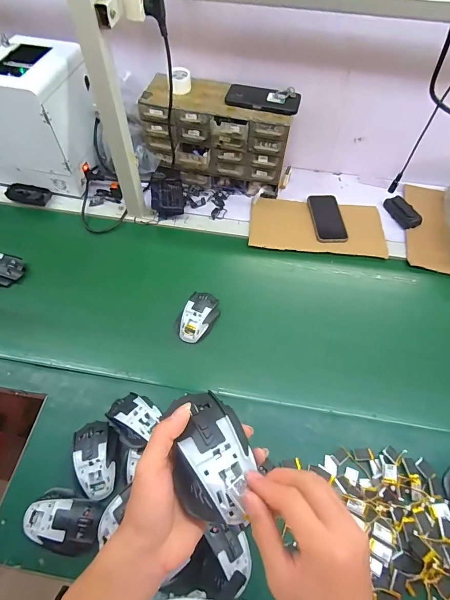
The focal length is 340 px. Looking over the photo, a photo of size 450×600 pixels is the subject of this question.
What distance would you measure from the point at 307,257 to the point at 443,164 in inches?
18.73

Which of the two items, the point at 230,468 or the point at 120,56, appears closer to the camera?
the point at 230,468

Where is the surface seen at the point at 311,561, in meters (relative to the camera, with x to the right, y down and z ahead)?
(0.059, 0.177, 0.229)

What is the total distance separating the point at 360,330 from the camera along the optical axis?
2.544 ft

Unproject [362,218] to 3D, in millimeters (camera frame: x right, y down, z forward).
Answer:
(360, -213, 884)

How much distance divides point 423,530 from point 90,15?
940 mm

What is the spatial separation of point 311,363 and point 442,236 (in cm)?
46.5

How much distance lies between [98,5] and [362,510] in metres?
0.873

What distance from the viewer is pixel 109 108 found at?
62.9 cm

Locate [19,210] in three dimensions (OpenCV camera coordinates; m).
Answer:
(-0.554, -0.242, 0.908)

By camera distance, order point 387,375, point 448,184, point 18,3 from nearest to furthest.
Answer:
point 387,375, point 448,184, point 18,3

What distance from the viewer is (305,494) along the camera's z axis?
0.260m

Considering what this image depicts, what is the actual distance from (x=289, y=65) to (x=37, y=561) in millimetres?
1084

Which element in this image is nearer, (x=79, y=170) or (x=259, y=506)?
(x=259, y=506)

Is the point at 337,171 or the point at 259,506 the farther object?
the point at 337,171

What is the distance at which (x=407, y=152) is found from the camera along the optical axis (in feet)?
2.862

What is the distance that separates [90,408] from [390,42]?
0.949 meters

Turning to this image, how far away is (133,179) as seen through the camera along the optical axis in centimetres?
77.2

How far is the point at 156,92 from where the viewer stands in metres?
0.808

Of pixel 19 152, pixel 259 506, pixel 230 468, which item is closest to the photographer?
pixel 259 506

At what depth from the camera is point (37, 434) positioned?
0.597m

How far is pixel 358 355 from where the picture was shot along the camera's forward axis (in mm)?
768

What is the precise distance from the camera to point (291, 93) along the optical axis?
0.762m
